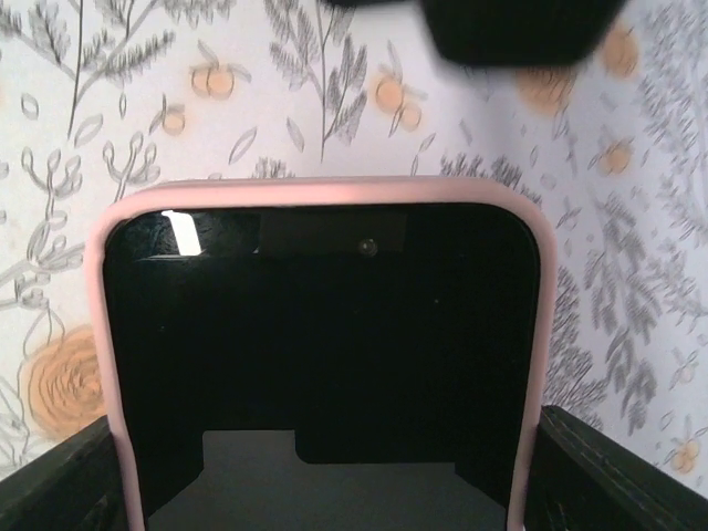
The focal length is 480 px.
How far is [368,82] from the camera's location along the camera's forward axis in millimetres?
172

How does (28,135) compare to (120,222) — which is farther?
(28,135)

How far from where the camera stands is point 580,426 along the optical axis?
0.079m

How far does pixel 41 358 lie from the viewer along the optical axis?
0.140 meters

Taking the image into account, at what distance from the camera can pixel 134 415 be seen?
0.254 feet

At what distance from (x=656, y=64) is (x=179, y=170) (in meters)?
0.206

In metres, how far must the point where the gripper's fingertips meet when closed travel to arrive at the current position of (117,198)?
0.103

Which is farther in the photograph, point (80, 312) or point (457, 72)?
point (457, 72)

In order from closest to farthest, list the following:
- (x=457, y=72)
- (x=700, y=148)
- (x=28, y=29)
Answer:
(x=28, y=29) → (x=457, y=72) → (x=700, y=148)

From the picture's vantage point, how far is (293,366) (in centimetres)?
7.9

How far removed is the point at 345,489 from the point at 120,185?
0.115 meters

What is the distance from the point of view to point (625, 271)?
215 millimetres

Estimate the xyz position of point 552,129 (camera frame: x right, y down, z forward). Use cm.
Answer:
(8.0, -5.5, 19.9)

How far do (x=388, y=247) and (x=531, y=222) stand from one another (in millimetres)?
22

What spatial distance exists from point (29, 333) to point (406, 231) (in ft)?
0.423

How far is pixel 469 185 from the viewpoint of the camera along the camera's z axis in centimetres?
7.3

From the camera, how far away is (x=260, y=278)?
0.244 ft

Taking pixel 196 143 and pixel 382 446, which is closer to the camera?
pixel 382 446

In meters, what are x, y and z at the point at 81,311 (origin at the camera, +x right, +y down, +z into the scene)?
(-0.086, 0.014, 0.143)

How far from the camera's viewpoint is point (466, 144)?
186mm

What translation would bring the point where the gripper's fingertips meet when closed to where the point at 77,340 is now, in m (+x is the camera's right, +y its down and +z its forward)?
(-0.083, -0.011, 0.049)

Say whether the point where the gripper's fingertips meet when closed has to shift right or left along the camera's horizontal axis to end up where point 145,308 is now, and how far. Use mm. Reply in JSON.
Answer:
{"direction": "left", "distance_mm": 28}

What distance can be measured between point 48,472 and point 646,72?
253 millimetres

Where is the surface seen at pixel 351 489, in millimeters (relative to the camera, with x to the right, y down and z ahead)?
(-1, 41, 86)

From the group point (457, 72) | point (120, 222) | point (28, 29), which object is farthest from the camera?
point (457, 72)

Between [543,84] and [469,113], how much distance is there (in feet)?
0.120

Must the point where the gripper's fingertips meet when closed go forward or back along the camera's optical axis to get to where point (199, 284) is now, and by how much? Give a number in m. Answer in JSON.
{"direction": "back", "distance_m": 0.021}
